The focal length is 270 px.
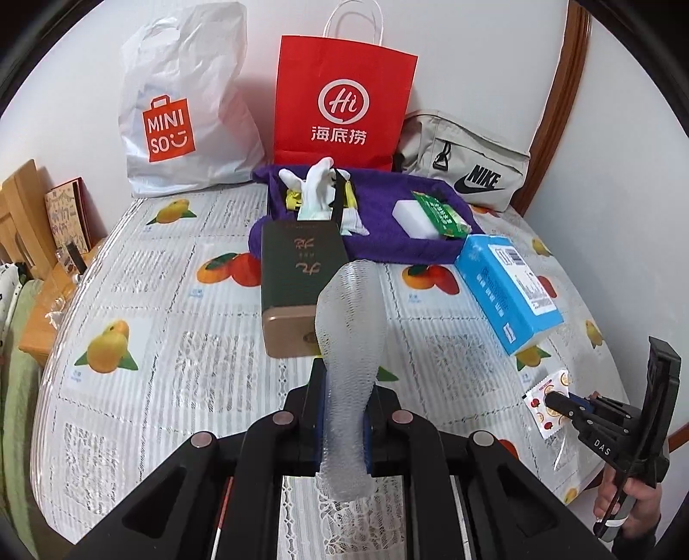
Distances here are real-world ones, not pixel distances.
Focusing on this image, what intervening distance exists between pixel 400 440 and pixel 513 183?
65.1 cm

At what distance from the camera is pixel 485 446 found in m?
0.060

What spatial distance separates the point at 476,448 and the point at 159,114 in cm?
46.3

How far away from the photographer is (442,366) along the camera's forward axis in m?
0.250

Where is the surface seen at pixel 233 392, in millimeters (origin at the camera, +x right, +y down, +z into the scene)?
(-90, 77, 199)

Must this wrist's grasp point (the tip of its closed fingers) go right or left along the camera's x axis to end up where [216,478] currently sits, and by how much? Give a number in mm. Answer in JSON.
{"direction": "left", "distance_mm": 35}

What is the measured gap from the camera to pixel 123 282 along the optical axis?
244 millimetres

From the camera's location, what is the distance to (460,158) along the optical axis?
0.441 meters

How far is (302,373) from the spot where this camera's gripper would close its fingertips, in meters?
0.103

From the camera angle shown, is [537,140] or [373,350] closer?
[373,350]

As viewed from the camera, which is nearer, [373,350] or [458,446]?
[458,446]

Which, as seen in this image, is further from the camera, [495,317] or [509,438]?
[495,317]

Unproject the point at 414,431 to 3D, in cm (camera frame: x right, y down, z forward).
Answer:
(2.2, 4.0, 7.0)

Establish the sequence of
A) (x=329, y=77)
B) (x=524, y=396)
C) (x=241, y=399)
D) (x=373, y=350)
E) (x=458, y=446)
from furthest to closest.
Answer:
1. (x=329, y=77)
2. (x=524, y=396)
3. (x=241, y=399)
4. (x=373, y=350)
5. (x=458, y=446)

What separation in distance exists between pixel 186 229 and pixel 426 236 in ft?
1.099

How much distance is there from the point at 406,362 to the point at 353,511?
0.147 metres

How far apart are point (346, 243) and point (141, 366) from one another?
254 millimetres

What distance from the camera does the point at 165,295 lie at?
9.68 inches

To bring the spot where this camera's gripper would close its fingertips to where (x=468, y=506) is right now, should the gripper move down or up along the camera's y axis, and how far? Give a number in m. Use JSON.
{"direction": "down", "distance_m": 0.022}

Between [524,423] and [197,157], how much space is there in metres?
0.554

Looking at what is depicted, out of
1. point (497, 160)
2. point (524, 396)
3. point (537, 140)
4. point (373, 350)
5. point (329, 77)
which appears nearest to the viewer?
point (373, 350)

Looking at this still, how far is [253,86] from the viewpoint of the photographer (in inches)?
14.94

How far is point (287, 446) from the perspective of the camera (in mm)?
70

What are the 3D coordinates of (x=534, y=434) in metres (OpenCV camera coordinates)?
(0.213, 0.148, 0.205)

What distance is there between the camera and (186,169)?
0.327 meters

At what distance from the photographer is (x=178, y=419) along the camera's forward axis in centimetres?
17.3

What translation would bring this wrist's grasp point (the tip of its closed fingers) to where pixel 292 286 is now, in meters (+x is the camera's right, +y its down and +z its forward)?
(-0.037, -0.045, 0.073)
